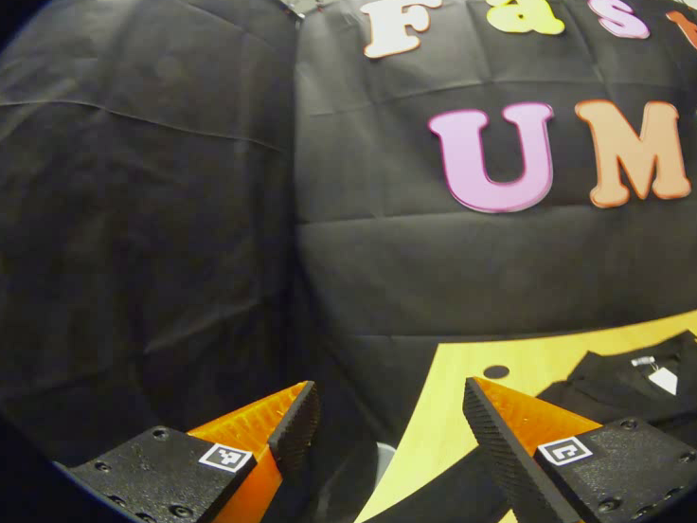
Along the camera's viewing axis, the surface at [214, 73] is 46.7cm out.
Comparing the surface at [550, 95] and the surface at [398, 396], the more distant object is the surface at [398, 396].
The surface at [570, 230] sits 55.1cm from the camera.
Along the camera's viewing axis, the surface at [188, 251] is 46.3cm out.
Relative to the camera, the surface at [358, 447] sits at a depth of 87.3cm.
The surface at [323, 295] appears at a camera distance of 87.1cm.
